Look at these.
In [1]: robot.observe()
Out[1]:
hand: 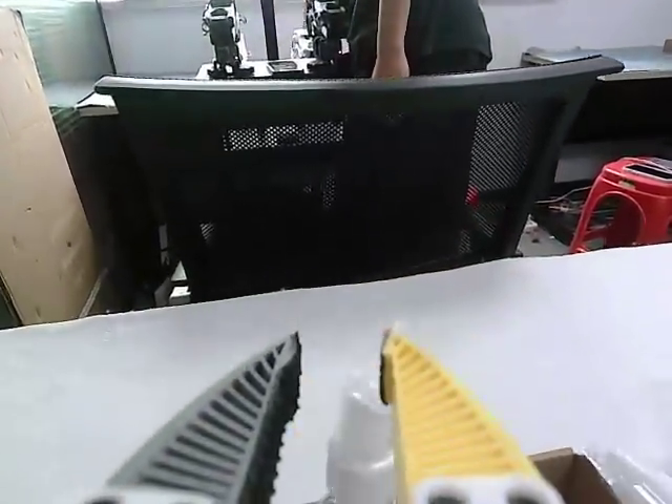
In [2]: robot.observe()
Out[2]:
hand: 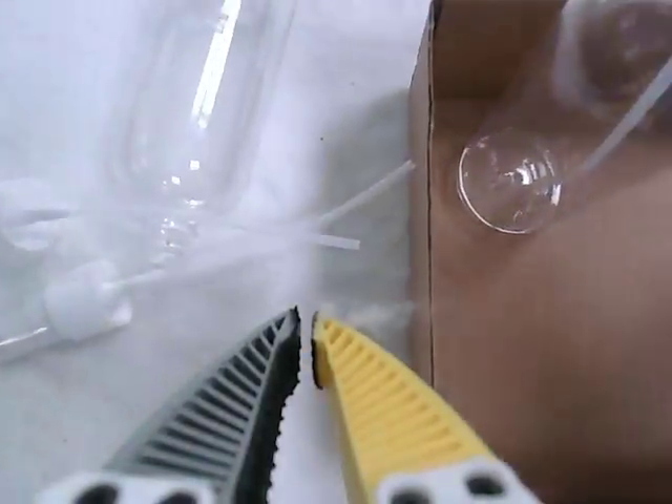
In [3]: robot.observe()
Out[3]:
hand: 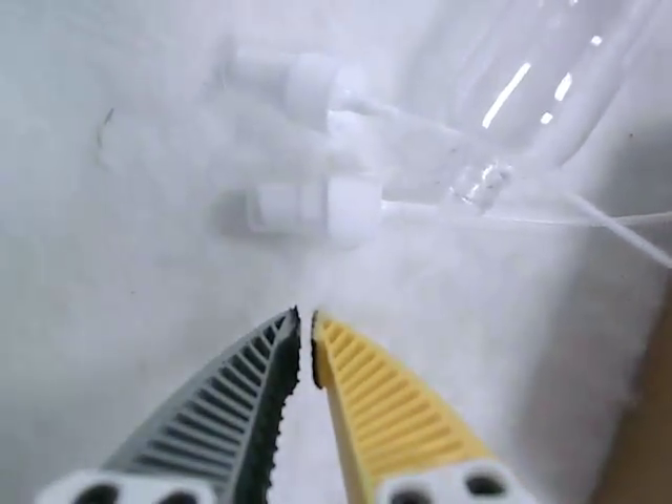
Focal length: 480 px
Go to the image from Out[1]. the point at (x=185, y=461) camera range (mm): 80
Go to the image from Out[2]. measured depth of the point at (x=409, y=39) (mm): 174
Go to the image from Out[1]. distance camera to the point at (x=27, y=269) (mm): 995
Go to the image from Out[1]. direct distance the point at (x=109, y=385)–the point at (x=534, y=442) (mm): 261
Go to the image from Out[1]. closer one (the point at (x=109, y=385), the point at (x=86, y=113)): point at (x=109, y=385)
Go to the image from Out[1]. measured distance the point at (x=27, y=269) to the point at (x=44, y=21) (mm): 665
